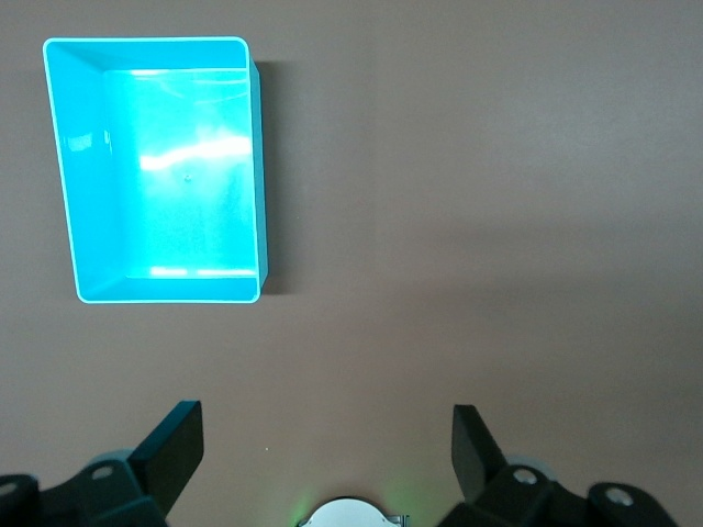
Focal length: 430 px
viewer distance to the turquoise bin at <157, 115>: 60.1 cm
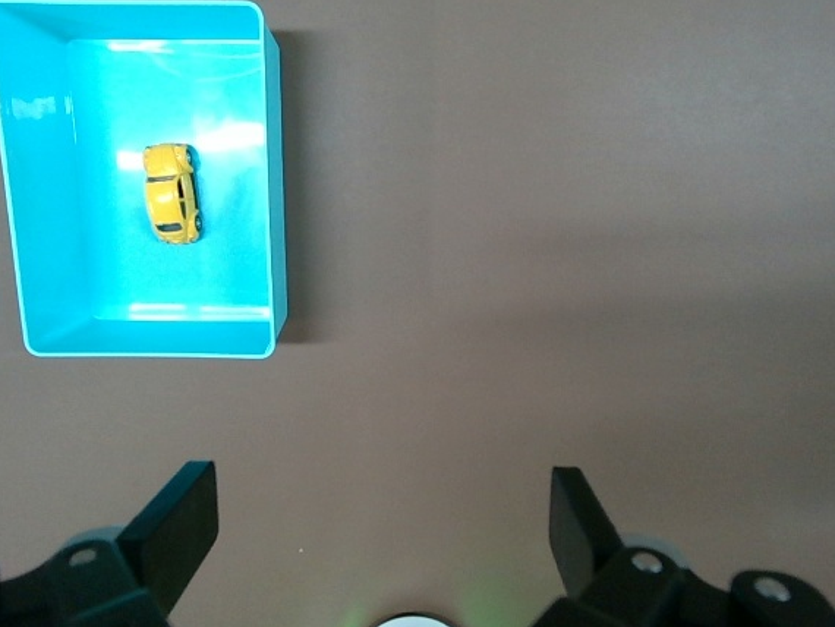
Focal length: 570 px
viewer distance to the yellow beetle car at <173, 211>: 57.6 cm
